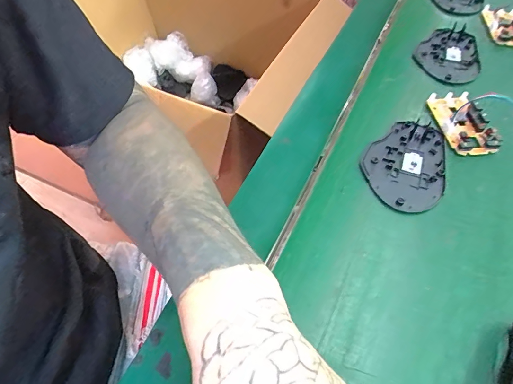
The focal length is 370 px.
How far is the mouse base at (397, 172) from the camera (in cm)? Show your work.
Edge pixels: (406, 121), (406, 213)
Actual span ~ 8.7 cm
Span in the image = 213 - 121 = 92 px
Distance = focal length * actual span / span in the image = 370 * 8.7 / 92 = 35.0 cm
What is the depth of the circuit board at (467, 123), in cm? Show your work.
Edge pixels: (428, 98), (508, 98)
Actual span ~ 8.1 cm
Span in the image = 508 - 428 = 80 px
Distance = focal length * actual span / span in the image = 370 * 8.1 / 80 = 37.5 cm
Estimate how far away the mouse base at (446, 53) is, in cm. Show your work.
Edge pixels: (412, 54), (478, 54)
Actual span ~ 8.3 cm
Span in the image = 478 - 412 = 66 px
Distance = focal length * actual span / span in the image = 370 * 8.3 / 66 = 46.5 cm
